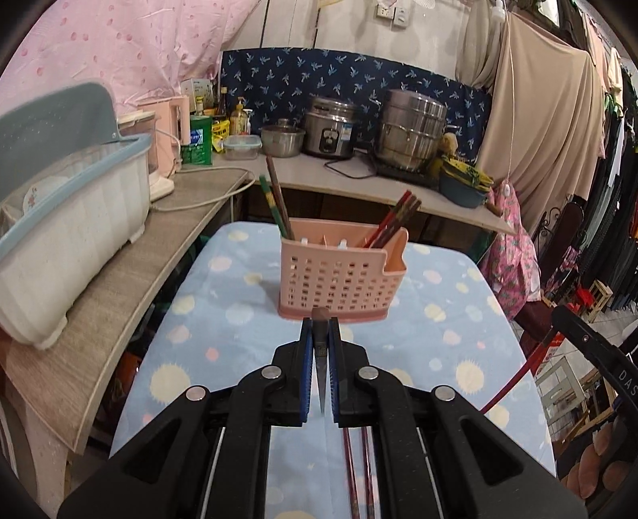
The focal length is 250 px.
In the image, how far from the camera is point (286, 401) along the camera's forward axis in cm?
6.9

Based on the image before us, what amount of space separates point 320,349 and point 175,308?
0.34 metres

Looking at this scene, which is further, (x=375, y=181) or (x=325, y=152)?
(x=325, y=152)

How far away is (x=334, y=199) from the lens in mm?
856

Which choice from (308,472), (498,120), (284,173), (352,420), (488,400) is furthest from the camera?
(498,120)

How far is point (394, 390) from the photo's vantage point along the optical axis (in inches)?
2.75

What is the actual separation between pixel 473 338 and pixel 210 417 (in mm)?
467

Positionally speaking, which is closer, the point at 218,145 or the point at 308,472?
the point at 308,472

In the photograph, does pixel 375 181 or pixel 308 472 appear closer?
pixel 308 472

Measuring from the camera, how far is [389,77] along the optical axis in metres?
0.94

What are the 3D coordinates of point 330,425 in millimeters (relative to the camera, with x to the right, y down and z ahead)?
(13, 206, 257)

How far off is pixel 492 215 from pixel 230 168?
3.479ft

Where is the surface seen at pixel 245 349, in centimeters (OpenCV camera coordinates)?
(-10.5, 12.9, 32.8)

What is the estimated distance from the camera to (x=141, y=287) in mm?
301

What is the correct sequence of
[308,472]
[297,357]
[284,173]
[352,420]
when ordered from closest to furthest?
[352,420] < [297,357] < [308,472] < [284,173]

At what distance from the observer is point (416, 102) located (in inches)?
28.65

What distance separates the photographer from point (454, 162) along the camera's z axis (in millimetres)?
881

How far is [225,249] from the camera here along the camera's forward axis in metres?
0.50

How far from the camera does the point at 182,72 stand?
28.14 inches

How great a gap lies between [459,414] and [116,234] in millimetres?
450

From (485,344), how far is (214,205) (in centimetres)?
63.6

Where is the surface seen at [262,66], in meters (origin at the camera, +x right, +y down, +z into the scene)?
(-0.286, -0.966, 0.938)

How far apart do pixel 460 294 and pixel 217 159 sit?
928 millimetres
